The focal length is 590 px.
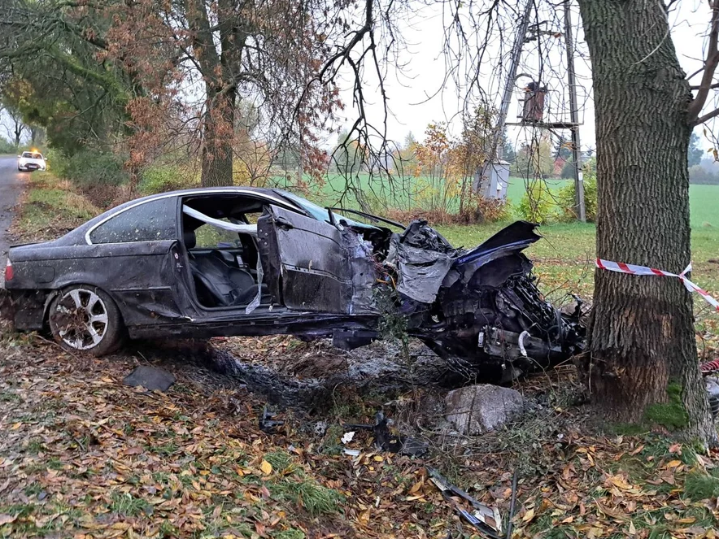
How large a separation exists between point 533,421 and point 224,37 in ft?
30.5

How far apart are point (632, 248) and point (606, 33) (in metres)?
1.64

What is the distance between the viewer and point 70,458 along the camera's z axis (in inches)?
152

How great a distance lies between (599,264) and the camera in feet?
15.4

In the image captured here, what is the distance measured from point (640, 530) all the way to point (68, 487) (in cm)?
350

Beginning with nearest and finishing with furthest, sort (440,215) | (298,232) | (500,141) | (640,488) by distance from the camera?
(640,488) < (298,232) < (500,141) < (440,215)

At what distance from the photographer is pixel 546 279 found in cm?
1099

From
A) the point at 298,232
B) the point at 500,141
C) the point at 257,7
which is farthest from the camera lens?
the point at 257,7

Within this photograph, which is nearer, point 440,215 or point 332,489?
point 332,489

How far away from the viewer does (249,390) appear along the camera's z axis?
601cm

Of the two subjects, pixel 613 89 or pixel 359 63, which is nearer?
pixel 613 89

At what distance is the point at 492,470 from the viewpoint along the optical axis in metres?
4.58

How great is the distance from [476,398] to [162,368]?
9.50 feet

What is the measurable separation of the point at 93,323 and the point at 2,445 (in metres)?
1.78

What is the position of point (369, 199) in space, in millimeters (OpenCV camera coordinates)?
(135, -938, 7992)

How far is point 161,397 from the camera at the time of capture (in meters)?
5.15

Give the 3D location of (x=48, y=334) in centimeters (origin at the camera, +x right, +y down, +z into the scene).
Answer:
(-308, 64, 584)

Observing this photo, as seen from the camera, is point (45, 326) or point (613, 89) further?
point (45, 326)

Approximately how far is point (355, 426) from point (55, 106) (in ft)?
76.2

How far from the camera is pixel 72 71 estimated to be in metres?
19.3

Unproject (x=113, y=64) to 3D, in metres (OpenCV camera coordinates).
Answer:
(-7.00, -5.83, 16.85)

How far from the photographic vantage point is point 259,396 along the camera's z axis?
5.92 metres

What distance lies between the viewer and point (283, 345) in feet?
25.3
